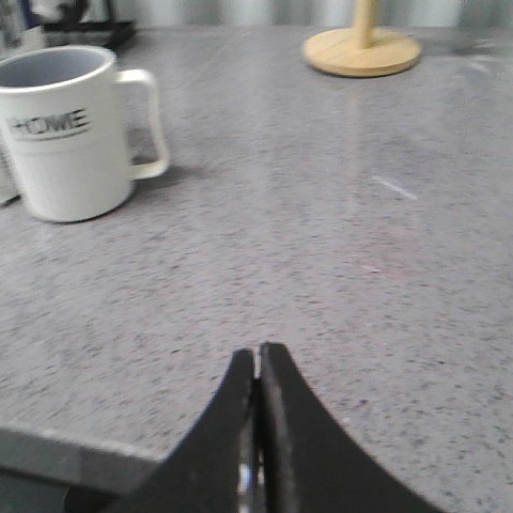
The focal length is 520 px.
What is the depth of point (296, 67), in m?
0.570
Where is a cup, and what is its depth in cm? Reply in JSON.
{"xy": [52, 98], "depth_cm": 29.9}
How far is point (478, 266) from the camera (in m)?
0.294
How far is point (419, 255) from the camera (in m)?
0.305
